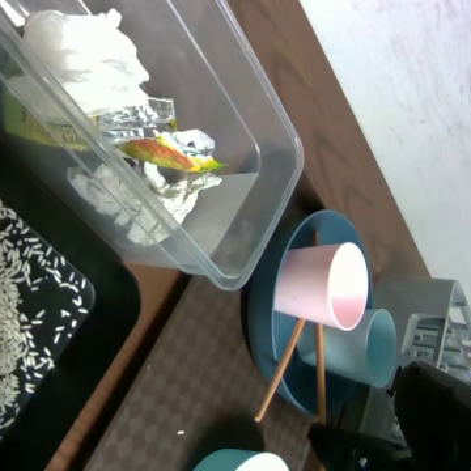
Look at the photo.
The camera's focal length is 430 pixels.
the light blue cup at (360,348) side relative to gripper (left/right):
Right
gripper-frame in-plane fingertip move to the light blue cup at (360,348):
Right 158 mm, down 194 mm
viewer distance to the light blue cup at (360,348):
393 mm
